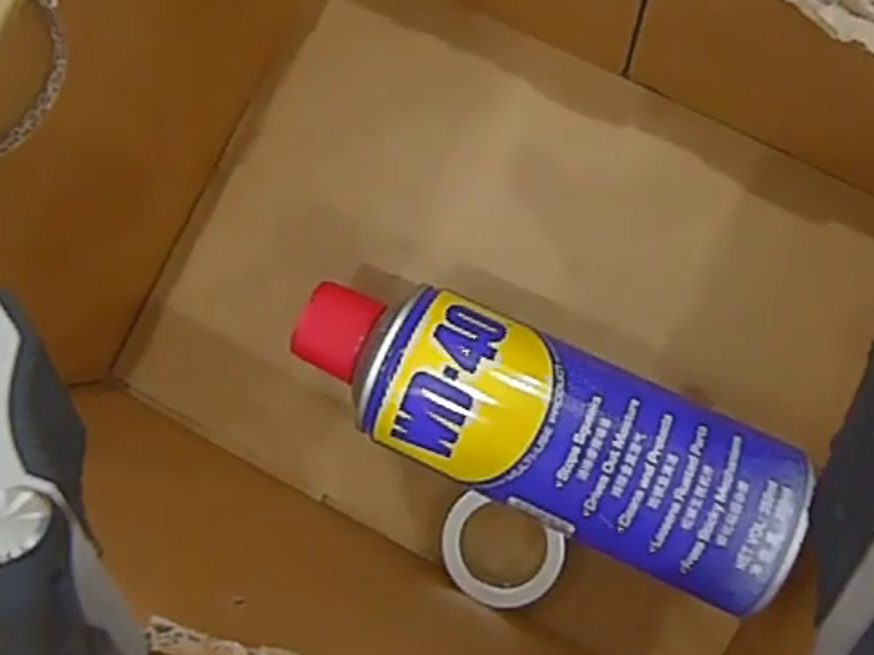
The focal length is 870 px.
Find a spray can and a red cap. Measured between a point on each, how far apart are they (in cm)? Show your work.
Spray can: pixel (689, 496), depth ≈ 29.6 cm
Red cap: pixel (336, 323), depth ≈ 32.4 cm
Offset in the image plane ≈ 13.8 cm
Depth offset = 32.4 − 29.6 = 2.8 cm
Total distance = √(offset in the image plane² + depth offset²) = √(13.8² + 2.8²) = 14.1 cm
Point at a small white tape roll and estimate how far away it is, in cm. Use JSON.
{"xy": [544, 576], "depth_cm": 34.5}
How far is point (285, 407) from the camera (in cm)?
37.6
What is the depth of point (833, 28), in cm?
22.5
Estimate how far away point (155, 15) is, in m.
0.287
